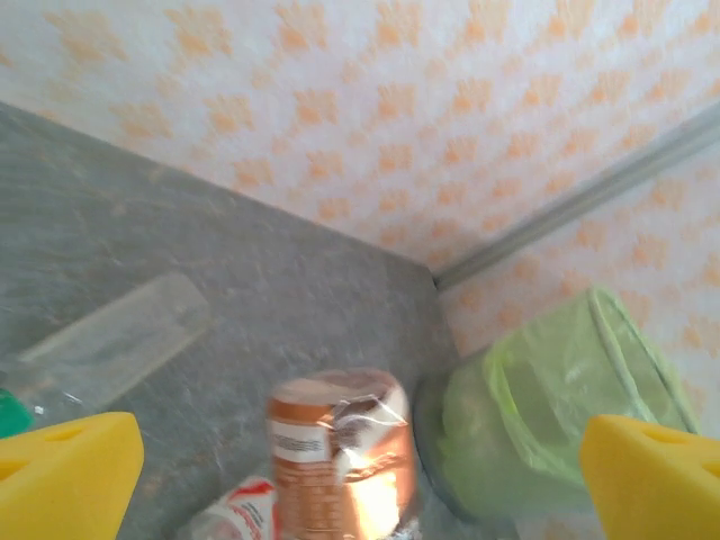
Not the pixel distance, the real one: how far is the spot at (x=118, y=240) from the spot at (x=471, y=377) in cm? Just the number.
45.3
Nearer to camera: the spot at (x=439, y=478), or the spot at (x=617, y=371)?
spot at (x=617, y=371)
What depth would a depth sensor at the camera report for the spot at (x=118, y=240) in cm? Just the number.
42.2
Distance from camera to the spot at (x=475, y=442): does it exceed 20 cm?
yes
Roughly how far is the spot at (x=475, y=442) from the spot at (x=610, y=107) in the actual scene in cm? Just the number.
48.2
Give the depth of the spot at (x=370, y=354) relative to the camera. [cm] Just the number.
62.0
